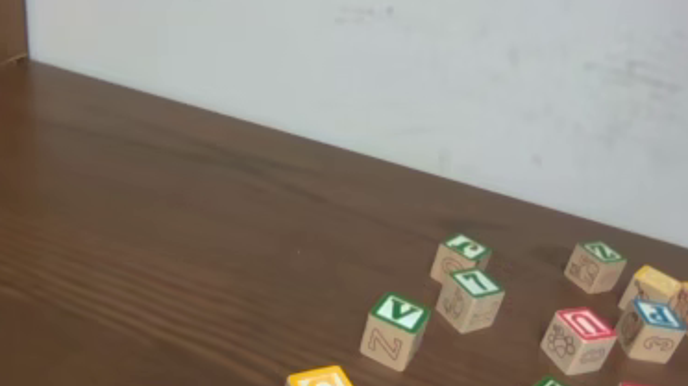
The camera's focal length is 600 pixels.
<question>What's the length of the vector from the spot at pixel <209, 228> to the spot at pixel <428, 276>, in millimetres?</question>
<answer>It comes to 169 mm.</answer>
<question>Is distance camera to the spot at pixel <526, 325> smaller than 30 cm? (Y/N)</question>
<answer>N</answer>
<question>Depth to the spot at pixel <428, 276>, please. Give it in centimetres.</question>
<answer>The spot at pixel <428, 276> sits about 45.4 cm away.</answer>
